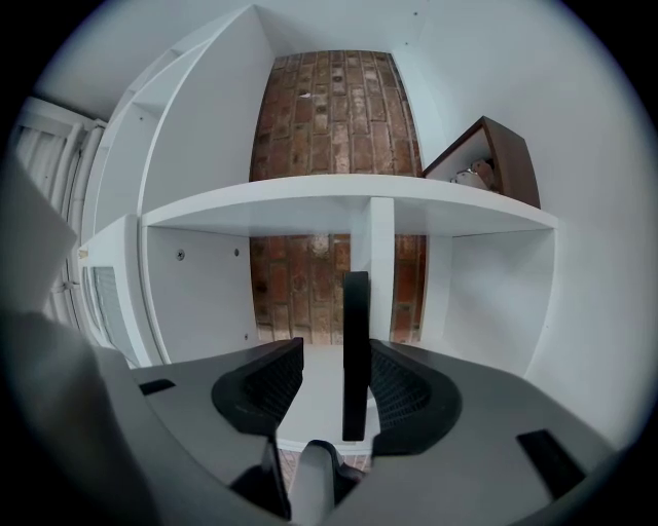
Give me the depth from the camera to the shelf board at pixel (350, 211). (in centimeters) 13.0
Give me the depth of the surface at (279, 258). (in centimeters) 40.7
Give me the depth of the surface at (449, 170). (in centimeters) 22.2
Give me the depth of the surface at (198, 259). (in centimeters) 18.6
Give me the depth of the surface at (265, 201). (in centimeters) 9.9
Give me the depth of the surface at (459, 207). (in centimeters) 9.5
